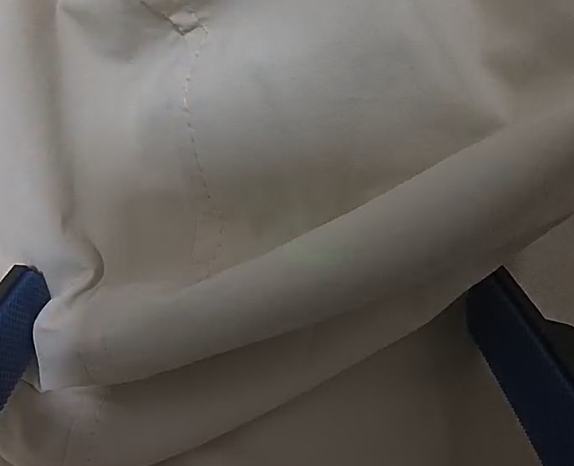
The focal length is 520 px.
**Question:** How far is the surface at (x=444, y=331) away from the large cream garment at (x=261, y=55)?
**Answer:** approx. 7.0 centimetres

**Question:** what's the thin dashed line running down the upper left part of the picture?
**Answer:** a line of stitching

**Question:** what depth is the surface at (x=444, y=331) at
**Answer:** approx. 10.9 centimetres

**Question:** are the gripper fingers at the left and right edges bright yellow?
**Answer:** no, they're dark blue with some black.

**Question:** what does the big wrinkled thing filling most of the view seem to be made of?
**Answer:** woven cloth, maybe cotton

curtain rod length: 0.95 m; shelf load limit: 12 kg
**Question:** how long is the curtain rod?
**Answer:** the curtain rod is 0.95 m long.

